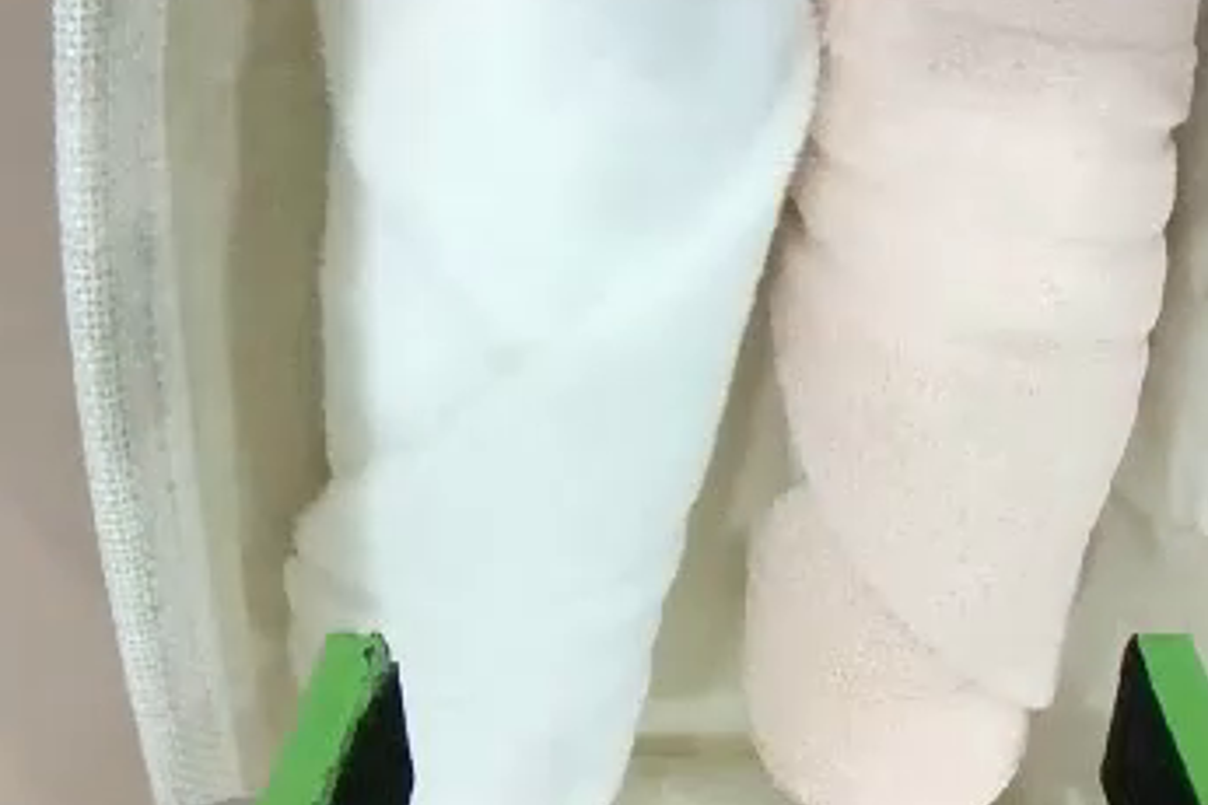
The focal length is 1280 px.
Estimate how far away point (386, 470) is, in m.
0.20
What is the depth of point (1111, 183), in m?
0.20
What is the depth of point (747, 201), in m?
0.20
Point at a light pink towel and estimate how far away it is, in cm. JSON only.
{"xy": [971, 243], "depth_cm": 20.5}
